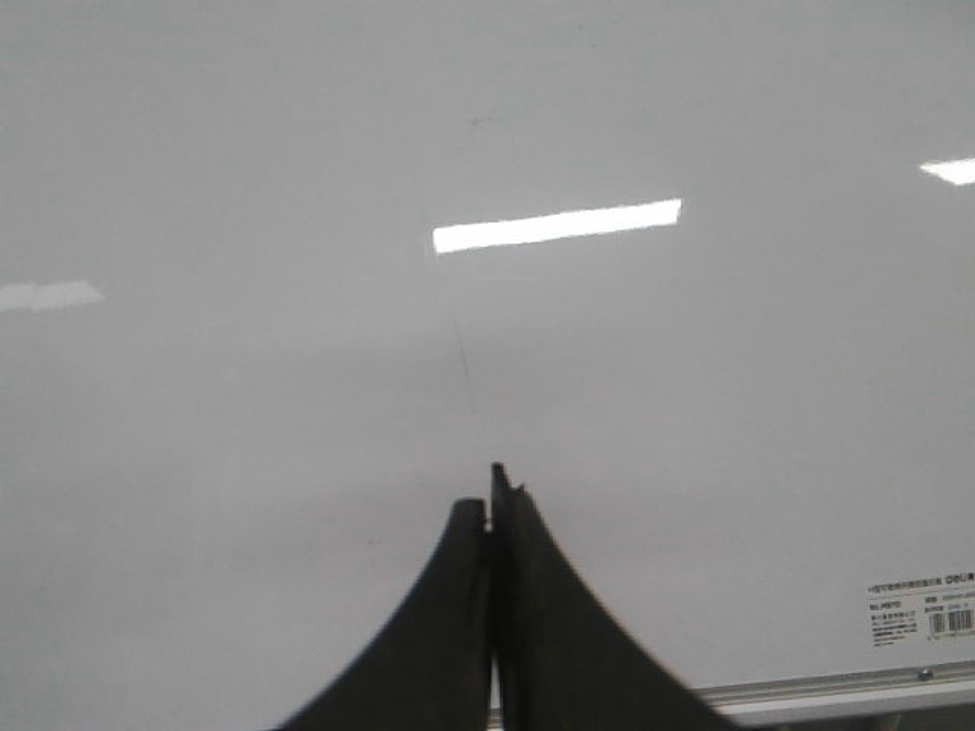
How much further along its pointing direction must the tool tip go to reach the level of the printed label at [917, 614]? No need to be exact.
16 centimetres
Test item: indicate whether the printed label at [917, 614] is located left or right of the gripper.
Right
